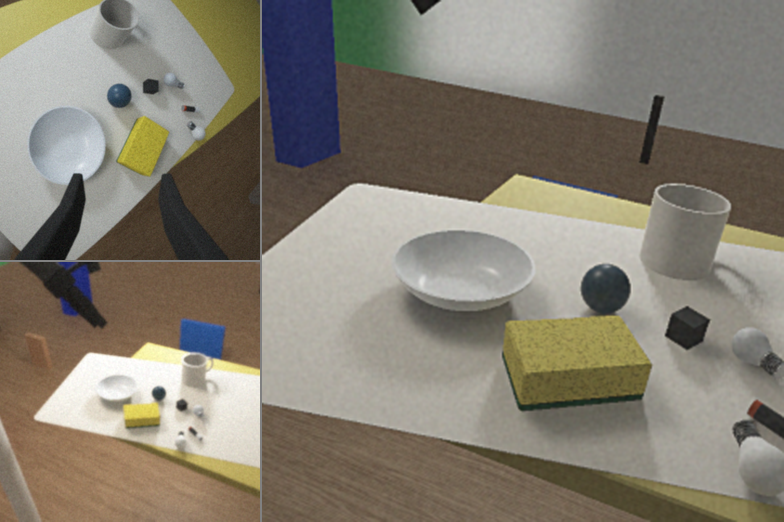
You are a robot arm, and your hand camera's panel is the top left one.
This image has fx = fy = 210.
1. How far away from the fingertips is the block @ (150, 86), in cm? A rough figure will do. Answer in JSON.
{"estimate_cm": 33}
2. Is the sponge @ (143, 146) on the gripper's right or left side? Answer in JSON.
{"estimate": "right"}
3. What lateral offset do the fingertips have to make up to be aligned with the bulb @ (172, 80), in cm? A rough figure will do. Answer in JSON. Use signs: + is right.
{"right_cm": 11}
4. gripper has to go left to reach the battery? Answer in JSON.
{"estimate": false}
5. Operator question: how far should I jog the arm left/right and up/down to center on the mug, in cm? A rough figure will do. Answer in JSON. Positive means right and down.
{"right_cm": -1, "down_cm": -15}
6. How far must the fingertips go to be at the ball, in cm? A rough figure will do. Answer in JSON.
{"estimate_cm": 26}
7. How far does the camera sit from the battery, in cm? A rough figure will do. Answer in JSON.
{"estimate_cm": 47}
